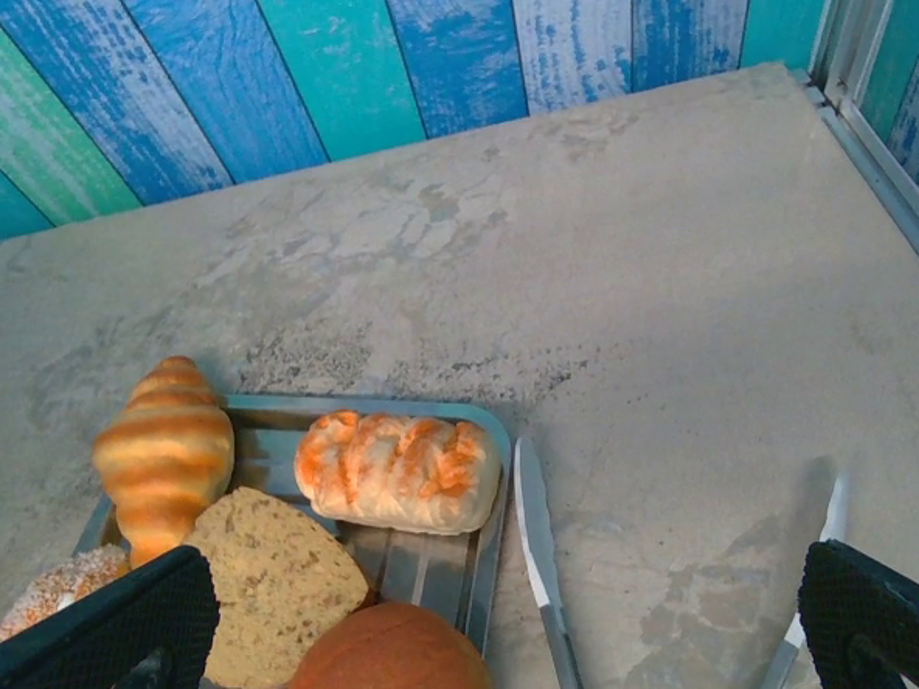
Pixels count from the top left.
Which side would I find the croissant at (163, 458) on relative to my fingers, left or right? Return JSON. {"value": "left"}
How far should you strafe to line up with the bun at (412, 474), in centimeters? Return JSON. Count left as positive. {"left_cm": 4.6}
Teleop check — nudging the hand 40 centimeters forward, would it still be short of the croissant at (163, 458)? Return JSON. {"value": false}
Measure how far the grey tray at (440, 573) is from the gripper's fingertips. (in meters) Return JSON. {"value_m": 0.248}
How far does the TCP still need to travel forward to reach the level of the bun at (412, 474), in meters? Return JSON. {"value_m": 0.174}
